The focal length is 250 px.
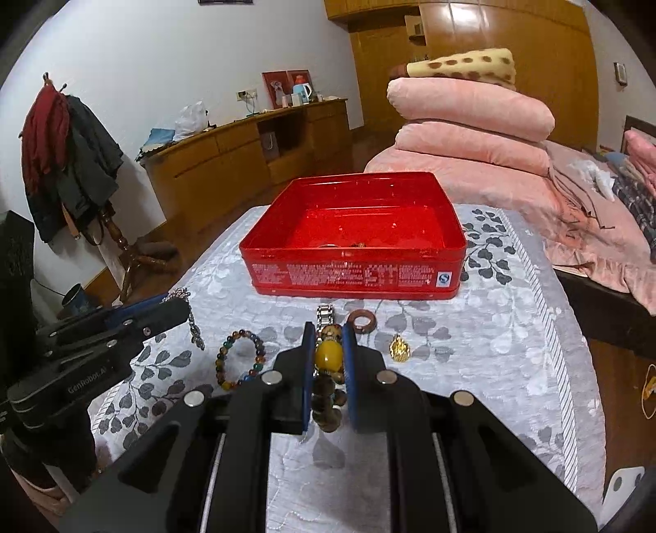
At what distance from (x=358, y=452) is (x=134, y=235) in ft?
6.643

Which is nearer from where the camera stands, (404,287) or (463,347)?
(463,347)

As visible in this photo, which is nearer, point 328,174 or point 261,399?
point 261,399

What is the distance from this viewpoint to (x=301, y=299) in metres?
0.293

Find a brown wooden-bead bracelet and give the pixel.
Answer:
(328, 393)

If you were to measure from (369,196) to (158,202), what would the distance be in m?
1.840

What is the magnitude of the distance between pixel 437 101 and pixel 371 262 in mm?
813

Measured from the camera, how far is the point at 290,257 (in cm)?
26.0

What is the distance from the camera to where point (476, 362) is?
19.1 cm

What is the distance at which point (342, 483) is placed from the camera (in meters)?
0.134

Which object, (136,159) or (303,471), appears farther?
(136,159)

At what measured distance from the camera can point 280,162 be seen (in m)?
1.910

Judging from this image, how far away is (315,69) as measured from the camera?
2.443m

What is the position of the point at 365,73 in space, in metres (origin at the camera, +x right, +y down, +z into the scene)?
(0.566, -3.056, 3.025)

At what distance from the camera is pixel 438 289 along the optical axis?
0.248 metres

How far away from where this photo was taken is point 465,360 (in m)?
0.196

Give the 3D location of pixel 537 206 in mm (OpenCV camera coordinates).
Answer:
(615, -187, 536)

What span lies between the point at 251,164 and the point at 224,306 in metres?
1.690
